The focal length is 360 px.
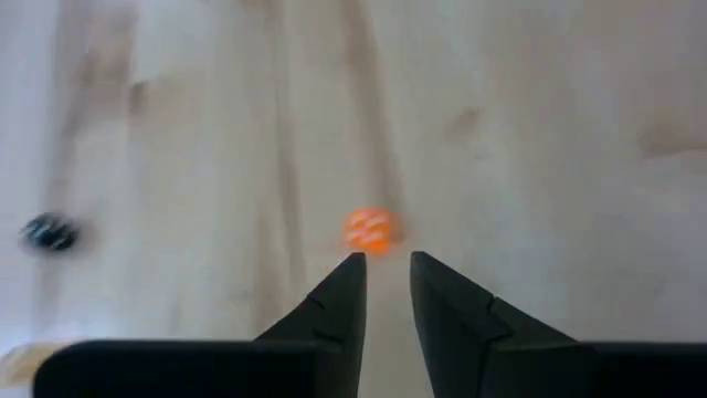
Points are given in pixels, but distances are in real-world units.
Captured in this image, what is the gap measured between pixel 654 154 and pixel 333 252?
12.4cm

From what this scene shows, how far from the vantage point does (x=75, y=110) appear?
0.20 m

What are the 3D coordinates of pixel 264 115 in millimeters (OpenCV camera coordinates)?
(-44, -41, 169)

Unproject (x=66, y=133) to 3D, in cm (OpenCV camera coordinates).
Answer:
(-15.9, -3.8, 19.4)

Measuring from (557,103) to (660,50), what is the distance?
0.04 m

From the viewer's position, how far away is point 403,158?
0.15m

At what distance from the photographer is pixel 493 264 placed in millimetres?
129

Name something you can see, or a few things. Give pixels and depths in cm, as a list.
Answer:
- tiny orange die (370, 230): 13.9 cm

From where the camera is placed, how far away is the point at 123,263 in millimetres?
162

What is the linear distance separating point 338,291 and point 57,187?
188 mm

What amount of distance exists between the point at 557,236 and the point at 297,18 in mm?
157

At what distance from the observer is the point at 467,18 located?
0.527ft

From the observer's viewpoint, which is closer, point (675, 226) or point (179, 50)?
point (675, 226)

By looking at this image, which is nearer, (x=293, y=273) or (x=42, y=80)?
(x=293, y=273)

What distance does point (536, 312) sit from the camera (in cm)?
12.1

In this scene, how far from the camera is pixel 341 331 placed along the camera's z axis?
0.06 metres

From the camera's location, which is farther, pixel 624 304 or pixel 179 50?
pixel 179 50

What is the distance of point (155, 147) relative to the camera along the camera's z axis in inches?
7.00
